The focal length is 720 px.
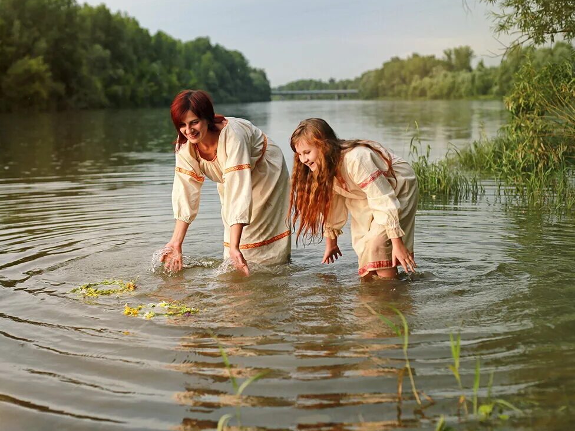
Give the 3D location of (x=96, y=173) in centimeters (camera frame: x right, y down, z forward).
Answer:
(-463, -102, 1740)

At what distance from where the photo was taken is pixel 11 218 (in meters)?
10.7

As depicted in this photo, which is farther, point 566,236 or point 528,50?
point 528,50

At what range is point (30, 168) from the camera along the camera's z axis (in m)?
18.2

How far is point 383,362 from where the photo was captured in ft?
15.1

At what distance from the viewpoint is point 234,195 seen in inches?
253

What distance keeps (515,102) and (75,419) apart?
37.9 ft

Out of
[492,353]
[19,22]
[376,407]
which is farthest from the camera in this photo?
[19,22]

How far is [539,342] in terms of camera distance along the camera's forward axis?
4920 mm

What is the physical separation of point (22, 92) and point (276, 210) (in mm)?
63275

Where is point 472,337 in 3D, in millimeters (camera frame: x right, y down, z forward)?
(1282, 849, 5045)

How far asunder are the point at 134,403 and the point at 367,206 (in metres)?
3.07

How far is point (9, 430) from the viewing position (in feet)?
12.6

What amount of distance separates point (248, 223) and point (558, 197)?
5.98m

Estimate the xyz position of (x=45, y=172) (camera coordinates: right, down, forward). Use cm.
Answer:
(-590, -105, 1740)

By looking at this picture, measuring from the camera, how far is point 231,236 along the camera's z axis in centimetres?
633

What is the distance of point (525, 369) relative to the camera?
444 cm

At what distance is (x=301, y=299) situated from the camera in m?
6.21

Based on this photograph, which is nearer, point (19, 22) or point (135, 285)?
point (135, 285)

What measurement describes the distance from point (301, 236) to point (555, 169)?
6226 mm

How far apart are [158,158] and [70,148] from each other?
5.84 metres

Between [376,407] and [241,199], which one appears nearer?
[376,407]

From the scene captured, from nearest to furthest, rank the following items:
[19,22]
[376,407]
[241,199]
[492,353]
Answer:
[376,407], [492,353], [241,199], [19,22]
